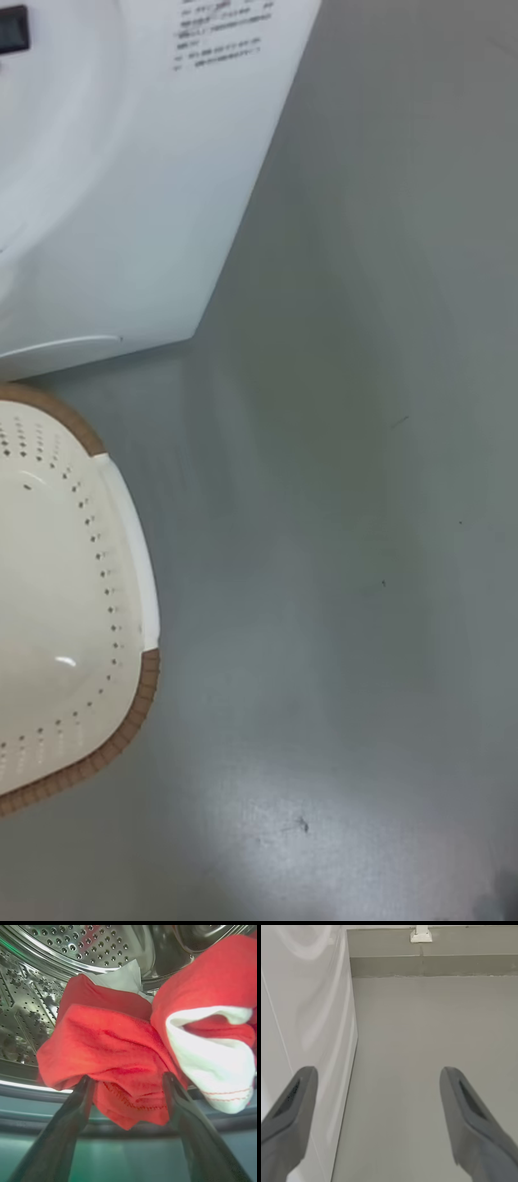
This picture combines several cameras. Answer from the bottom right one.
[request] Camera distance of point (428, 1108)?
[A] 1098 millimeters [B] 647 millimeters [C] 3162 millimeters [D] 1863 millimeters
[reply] B
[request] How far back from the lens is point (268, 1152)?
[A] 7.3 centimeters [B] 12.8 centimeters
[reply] A
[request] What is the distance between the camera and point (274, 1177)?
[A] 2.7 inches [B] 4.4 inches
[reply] A
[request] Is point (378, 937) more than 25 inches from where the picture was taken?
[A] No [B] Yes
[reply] B
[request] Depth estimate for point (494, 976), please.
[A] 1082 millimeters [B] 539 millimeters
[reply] A
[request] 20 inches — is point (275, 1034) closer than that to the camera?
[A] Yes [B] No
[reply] A
